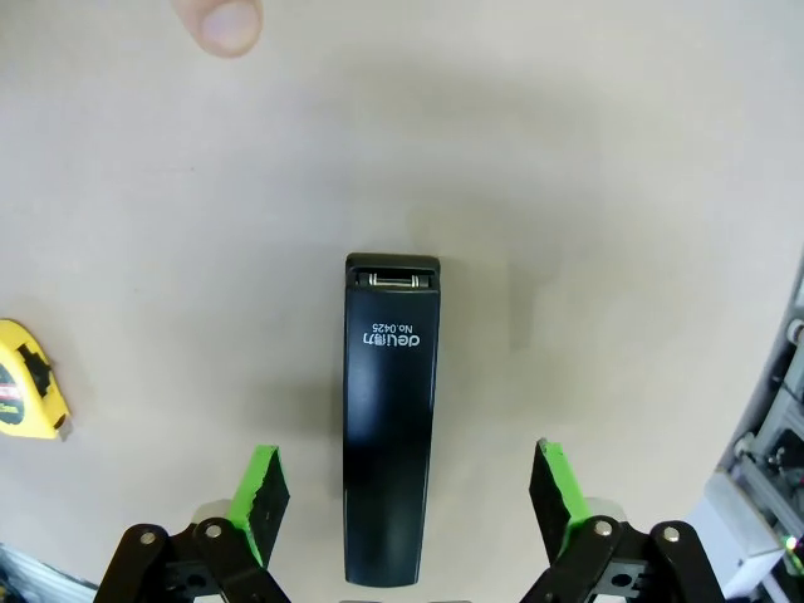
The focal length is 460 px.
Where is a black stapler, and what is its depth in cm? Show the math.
Pixel: (391, 416)
Opposite edges: (343, 420), (432, 421)
Apparent size = sqrt((432 - 343)**2 + (421 - 420)**2) = 89 px
Real size ~ 2.7 cm
Distance from the camera = focal length * real size / apparent size = 460 * 2.7 / 89 = 14.0 cm
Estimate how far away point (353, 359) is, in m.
0.131
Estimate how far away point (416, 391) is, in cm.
13.2
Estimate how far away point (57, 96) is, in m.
0.128
